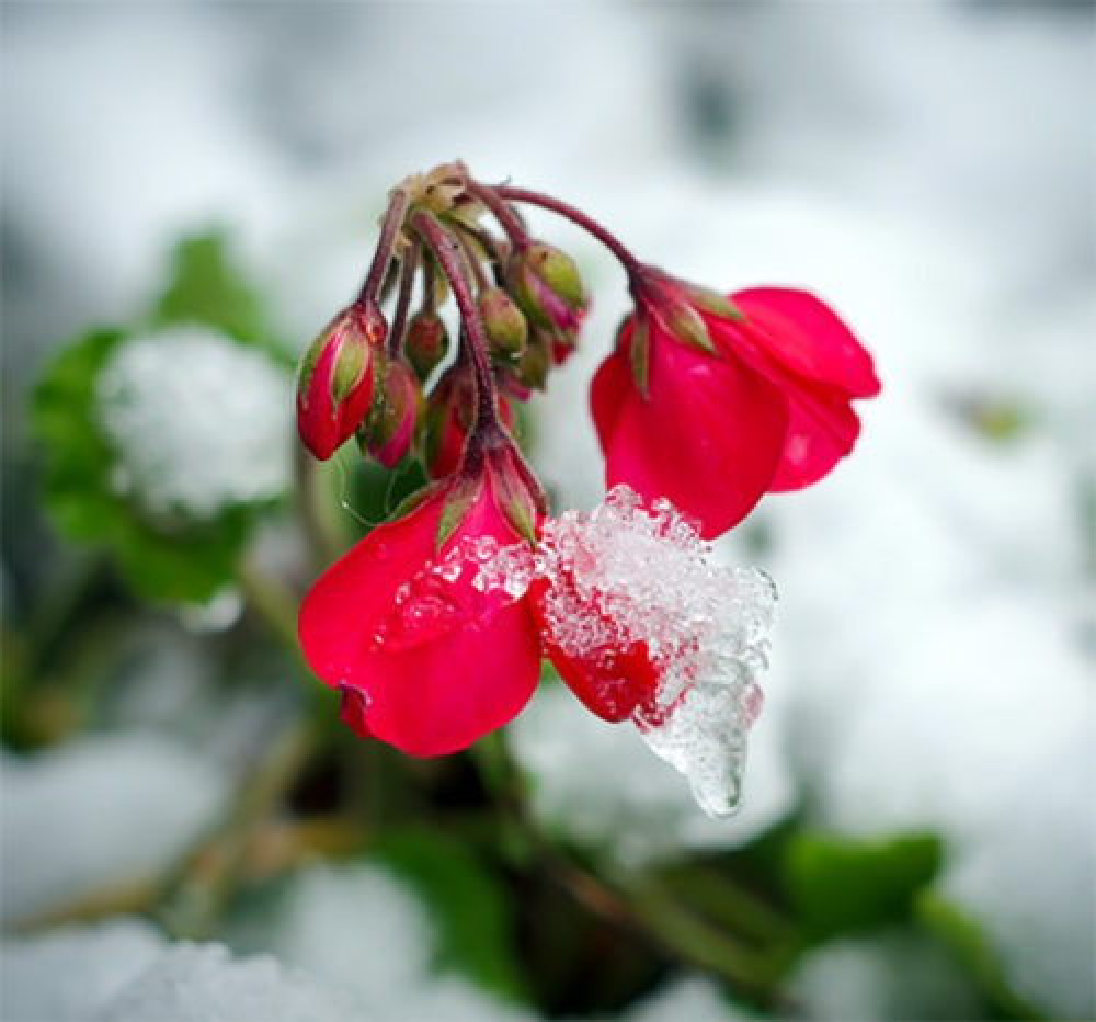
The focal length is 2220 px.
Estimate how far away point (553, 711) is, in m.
0.234
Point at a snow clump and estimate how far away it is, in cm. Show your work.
Pixel: (196, 422)
Endpoints: (108, 362), (286, 485)
Apparent size = sqrt((286 - 108)^2 + (485 - 362)^2) = 216 px
Real size: about 2.4 cm
Depth = focal length * real size / apparent size = 2220 * 2.4 / 216 = 24.7 cm
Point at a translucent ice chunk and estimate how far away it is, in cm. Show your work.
Pixel: (676, 628)
Endpoints: (592, 514), (737, 803)
Apparent size = sqrt((737 - 592)^2 + (803 - 514)^2) = 323 px
Real size: about 2.3 cm
Depth = focal length * real size / apparent size = 2220 * 2.3 / 323 = 15.8 cm
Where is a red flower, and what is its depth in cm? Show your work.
Pixel: (430, 615)
Endpoints: (382, 740), (507, 441)
Apparent size = sqrt((507 - 382)^2 + (740 - 441)^2) = 324 px
Real size: about 2.3 cm
Depth = focal length * real size / apparent size = 2220 * 2.3 / 324 = 15.8 cm
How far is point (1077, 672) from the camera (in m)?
0.247
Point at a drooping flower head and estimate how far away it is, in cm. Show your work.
Pixel: (487, 509)
Endpoints: (522, 189), (711, 812)
Apparent size = sqrt((711 - 522)^2 + (812 - 189)^2) = 651 px
Real size: about 4.9 cm
Depth = focal length * real size / apparent size = 2220 * 4.9 / 651 = 16.7 cm
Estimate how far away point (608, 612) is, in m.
0.157
